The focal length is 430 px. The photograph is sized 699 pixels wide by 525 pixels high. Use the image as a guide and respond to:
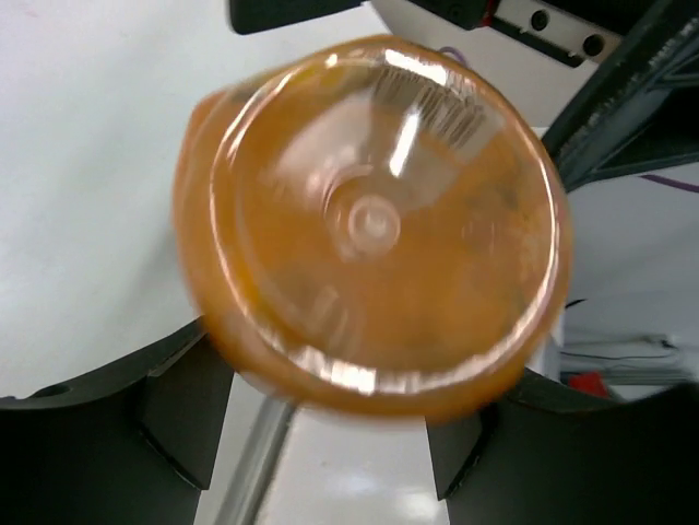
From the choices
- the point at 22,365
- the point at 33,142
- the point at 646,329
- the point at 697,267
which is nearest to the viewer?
the point at 22,365

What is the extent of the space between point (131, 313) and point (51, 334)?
4.6 centimetres

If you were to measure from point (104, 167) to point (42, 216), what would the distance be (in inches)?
2.02

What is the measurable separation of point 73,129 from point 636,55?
301mm

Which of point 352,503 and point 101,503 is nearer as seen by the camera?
point 101,503

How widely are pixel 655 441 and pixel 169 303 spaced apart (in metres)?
0.302

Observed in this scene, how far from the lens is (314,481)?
358 mm

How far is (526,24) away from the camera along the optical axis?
0.151 m

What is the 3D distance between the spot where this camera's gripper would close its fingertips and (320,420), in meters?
0.257

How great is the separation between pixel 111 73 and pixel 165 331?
18.5cm

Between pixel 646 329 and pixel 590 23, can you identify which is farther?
pixel 646 329

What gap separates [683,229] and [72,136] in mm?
853

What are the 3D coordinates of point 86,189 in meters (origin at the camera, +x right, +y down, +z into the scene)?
(-0.163, -0.049, 0.273)

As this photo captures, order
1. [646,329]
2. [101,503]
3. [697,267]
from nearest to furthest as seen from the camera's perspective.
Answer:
[101,503]
[697,267]
[646,329]

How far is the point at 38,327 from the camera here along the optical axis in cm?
24.0

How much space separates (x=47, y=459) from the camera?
41mm

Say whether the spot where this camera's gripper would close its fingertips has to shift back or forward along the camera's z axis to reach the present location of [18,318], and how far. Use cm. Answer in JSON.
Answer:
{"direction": "forward", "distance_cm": 8.5}

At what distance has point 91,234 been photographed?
0.269 m

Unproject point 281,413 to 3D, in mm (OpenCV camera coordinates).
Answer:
(-49, 120, 348)

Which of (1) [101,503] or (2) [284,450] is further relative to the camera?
(2) [284,450]

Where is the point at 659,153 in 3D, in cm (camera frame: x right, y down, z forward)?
(9.1, -3.2, 12.2)

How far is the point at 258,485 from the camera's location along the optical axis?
0.321 m

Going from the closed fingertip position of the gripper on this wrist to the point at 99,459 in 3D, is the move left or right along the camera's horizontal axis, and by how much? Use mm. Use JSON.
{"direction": "left", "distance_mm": 23}

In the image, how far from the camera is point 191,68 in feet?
1.143

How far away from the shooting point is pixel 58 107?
26.9 centimetres

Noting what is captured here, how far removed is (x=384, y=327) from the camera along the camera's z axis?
8.4cm

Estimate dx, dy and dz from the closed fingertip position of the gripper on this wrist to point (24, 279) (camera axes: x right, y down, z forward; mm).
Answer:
(-173, -10, 90)
